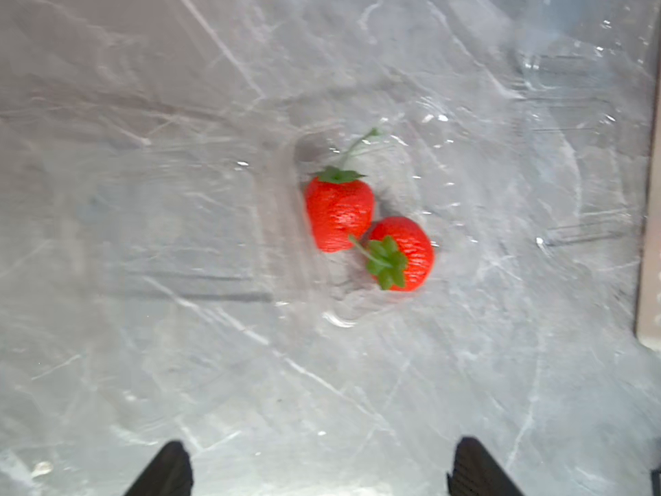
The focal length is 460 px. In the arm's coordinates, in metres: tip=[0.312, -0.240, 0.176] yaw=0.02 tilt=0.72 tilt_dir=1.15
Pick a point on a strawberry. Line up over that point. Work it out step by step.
Strawberry: at (341, 200)
Spot straight below the gripper: (220, 356)
Offset right in the picture ≈ 0.055 m
Offset up in the picture ≈ 0.076 m
Picture right, in the arm's axes = (cos(yaw), sin(yaw)) = (cos(0.02), sin(0.02)) = (1.000, 0.020)
Picture up, in the arm's axes = (-sin(yaw), cos(yaw)) = (-0.020, 1.000)
Move = offset right × picture right + offset up × picture up = 0.055 × (1.000, 0.020) + 0.076 × (-0.020, 1.000) = (0.053, 0.077) m
Target = tip + move = (0.312, -0.240) + (0.053, 0.077) = (0.365, -0.163) m
Distance to move = √(0.053² + 0.077²) = 0.093 m
Lined up before moving (within 0.02 m)? 0.093 ≥ 0.02, so no
